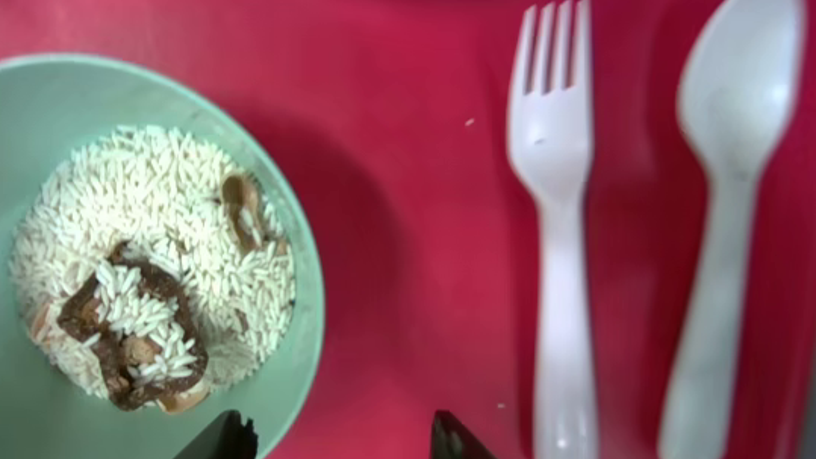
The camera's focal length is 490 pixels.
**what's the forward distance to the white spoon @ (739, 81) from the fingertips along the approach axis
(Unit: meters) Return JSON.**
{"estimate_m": 0.083}

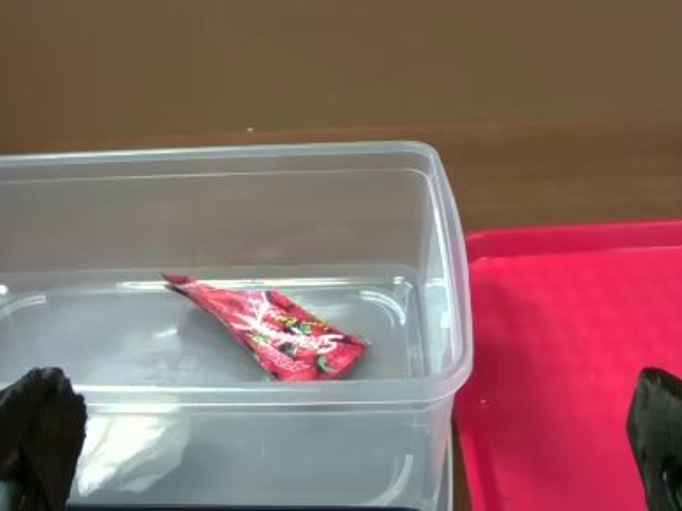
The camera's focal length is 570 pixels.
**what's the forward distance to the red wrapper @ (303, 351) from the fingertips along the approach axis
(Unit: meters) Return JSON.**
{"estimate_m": 0.177}

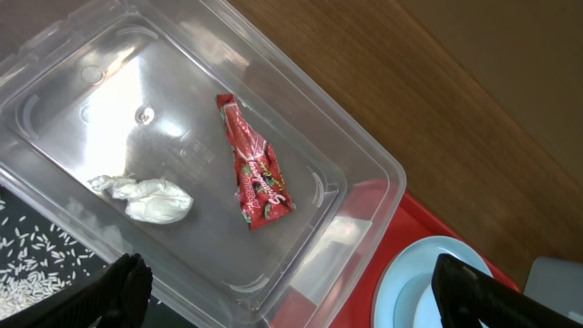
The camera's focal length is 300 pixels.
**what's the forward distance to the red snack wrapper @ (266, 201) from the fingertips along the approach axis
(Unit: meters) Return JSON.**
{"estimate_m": 0.179}

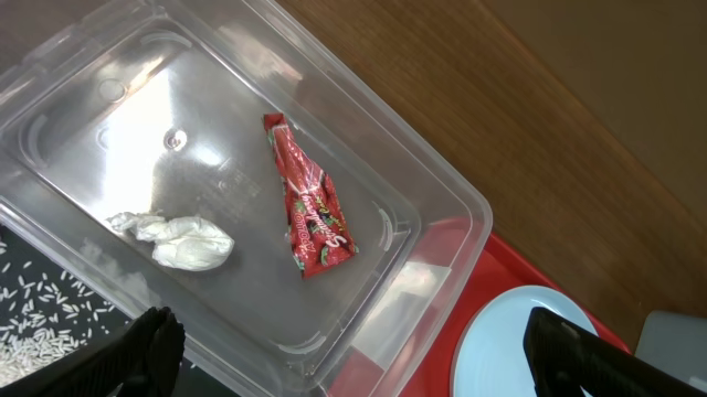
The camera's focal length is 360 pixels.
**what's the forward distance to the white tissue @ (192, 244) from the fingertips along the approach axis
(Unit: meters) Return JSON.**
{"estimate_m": 0.137}

